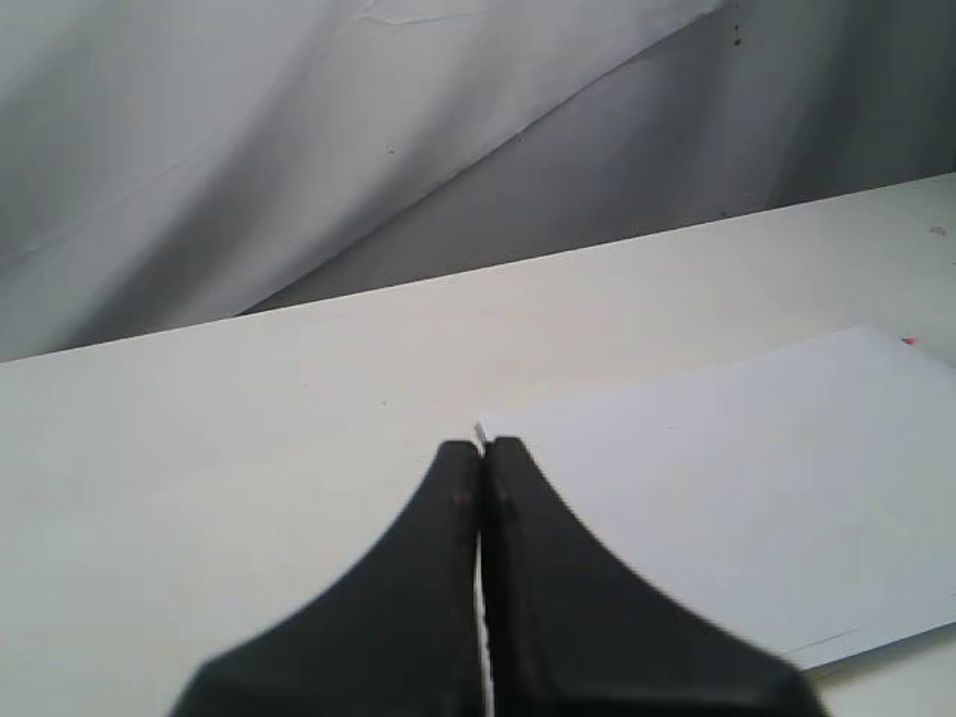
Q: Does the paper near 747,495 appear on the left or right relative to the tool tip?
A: right
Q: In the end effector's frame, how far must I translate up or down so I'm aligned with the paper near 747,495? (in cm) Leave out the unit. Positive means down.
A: 15.7
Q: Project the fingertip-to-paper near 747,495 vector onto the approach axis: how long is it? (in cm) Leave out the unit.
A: 24.6
